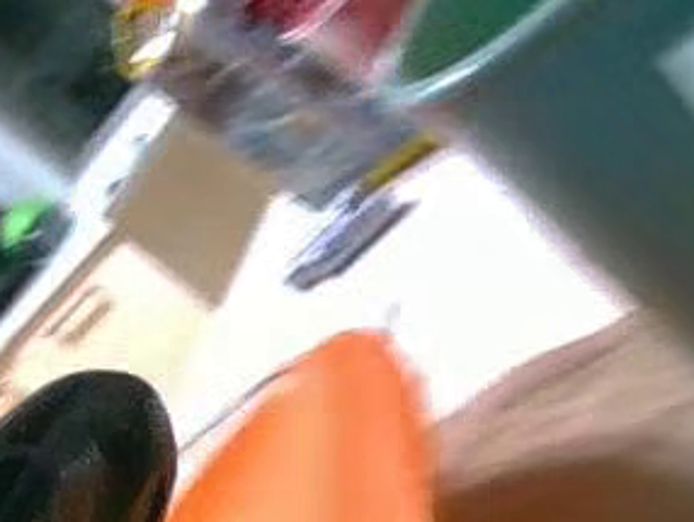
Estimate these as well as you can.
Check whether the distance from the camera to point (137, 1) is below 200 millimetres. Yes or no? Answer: no
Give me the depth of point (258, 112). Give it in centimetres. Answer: Maybe 46.2 centimetres.
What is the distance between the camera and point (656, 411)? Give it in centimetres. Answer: The camera is 18.3 centimetres from point (656, 411).
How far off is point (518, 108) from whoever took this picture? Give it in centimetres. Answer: It's roughly 13.1 centimetres from the lens.
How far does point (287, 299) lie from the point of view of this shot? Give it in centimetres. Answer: It's 46.8 centimetres away.
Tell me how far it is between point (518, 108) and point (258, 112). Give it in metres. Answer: Just about 0.340 metres.
